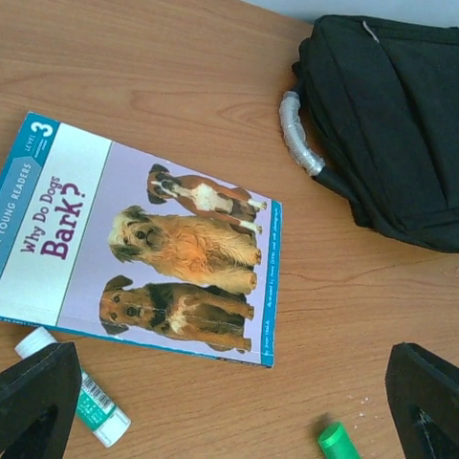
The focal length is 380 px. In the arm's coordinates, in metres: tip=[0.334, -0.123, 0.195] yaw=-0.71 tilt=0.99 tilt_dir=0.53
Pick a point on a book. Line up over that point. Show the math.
Book: at (105, 241)
Where the gripper would land: (111, 399)
Gap right in the image ≈ -0.019 m
Gap up in the image ≈ 0.106 m
Image right, in the arm's axes = (cos(yaw), sin(yaw)) = (cos(-0.71), sin(-0.71)) = (0.758, -0.652)
Image up, in the arm's axes = (-sin(yaw), cos(yaw)) = (0.652, 0.758)
Move = gap right × image right + gap up × image up = -0.019 × (0.758, -0.652) + 0.106 × (0.652, 0.758) = (0.055, 0.093) m
New position = tip + move = (0.334, -0.123) + (0.055, 0.093) = (0.389, -0.030) m
Distance to move = √(0.055² + 0.093²) = 0.108 m
Already lined up (within 0.02 m)? 0.108 ≥ 0.02, so no
